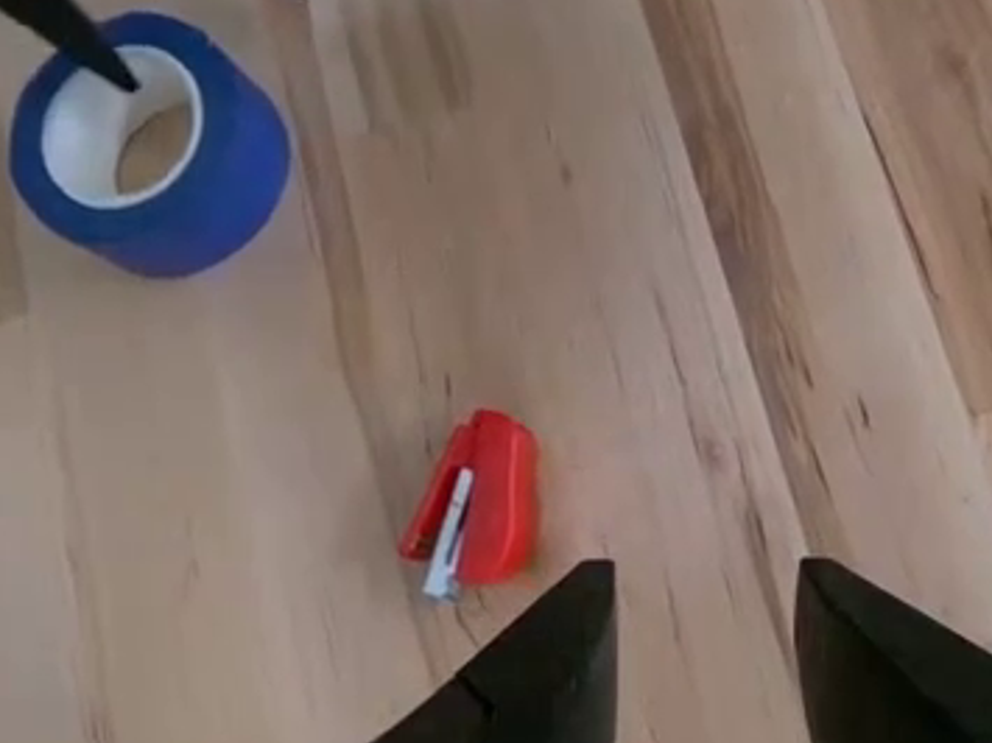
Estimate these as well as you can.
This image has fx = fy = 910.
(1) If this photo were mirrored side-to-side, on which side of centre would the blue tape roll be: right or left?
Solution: right
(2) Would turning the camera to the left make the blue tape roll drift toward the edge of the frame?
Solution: no
